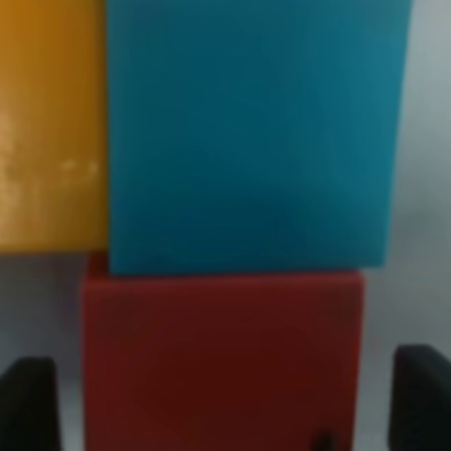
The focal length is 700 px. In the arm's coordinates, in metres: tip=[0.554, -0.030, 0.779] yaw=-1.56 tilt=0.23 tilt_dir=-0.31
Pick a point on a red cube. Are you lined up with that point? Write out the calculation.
Red cube: at (219, 374)
Where the gripper would land: (206, 383)
Error right in the image ~ 0.000 m
Error up in the image ~ 0.009 m
Image right, in the arm's axes = (cos(yaw), sin(yaw)) = (cos(-1.56), sin(-1.56)) = (0.011, -1.000)
Image up, in the arm's axes = (-sin(yaw), cos(yaw)) = (1.000, 0.011)
Move = error right * image right + error up * image up = 0.000 * (0.011, -1.000) + 0.009 * (1.000, 0.011) = (0.009, 0.000) m
New position = tip + move = (0.554, -0.030) + (0.009, 0.000) = (0.563, -0.030) m
Length of the move = sqrt(0.009**2 + 0.000**2) = 0.009 m
Lined up (within 0.02 m)? 0.009 < 0.02, so yes
